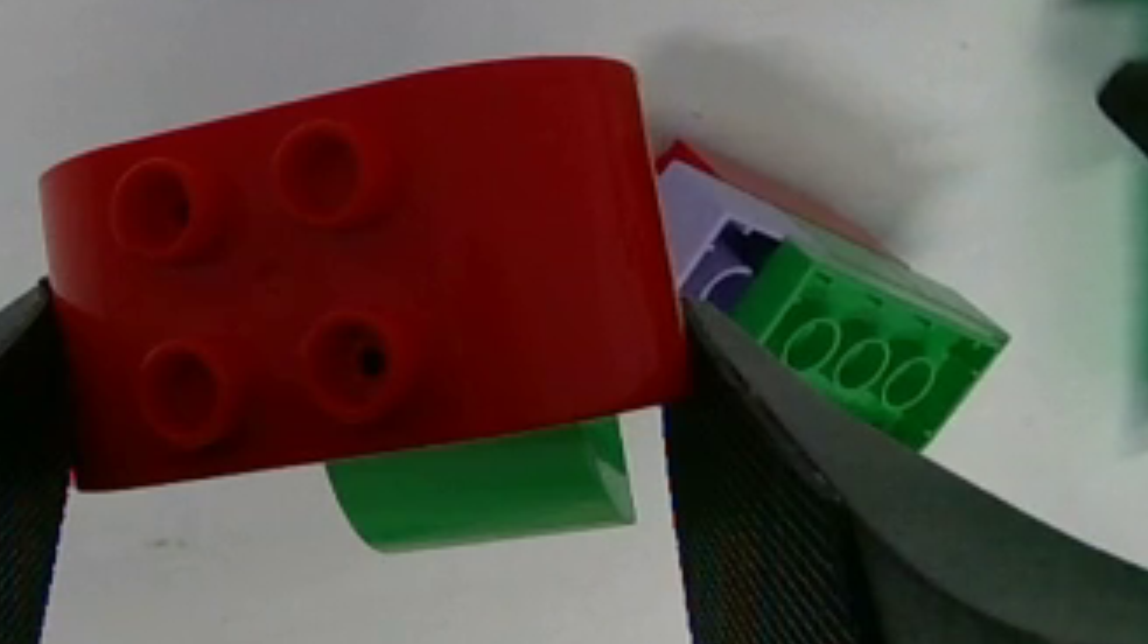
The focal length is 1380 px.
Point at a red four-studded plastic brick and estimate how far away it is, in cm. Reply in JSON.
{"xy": [407, 264], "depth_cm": 11.6}
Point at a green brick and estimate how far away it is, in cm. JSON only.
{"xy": [880, 337], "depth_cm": 26.6}
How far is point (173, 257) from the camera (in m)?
0.119
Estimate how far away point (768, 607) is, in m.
0.102
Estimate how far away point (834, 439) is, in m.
0.103
